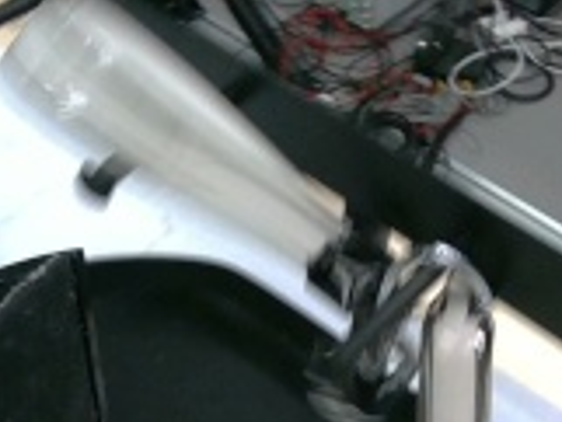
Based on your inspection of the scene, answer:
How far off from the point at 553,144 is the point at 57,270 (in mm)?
1305

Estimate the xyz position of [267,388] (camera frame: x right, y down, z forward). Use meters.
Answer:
(-0.005, 0.076, 0.325)

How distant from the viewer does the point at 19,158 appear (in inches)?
16.82

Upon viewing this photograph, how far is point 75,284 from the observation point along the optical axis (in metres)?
0.090

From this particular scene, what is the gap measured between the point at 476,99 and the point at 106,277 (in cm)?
111.8

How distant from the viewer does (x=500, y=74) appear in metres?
1.395

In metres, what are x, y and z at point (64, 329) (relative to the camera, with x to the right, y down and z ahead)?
(-0.024, 0.013, 0.087)

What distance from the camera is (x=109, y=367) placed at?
33.9cm

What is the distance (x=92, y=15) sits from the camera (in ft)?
0.640

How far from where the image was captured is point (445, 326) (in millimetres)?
151

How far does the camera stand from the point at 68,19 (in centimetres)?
19.7

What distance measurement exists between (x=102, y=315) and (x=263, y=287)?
79 mm

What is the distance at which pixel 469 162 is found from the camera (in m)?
1.274

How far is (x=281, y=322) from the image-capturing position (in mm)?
328

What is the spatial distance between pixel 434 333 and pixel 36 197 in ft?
0.989

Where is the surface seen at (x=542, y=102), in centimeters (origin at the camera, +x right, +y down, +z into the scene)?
(48.0, -19.9, 135.2)

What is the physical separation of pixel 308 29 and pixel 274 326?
1.209m
